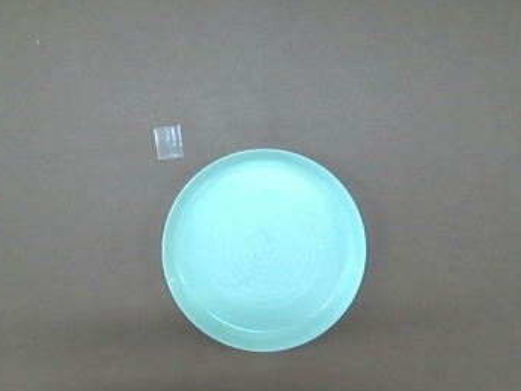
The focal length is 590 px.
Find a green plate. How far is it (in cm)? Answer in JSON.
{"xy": [265, 242], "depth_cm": 54.2}
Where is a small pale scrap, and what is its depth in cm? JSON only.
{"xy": [167, 137], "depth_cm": 53.8}
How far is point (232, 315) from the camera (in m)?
0.55
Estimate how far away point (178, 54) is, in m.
0.53
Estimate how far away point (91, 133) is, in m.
0.54
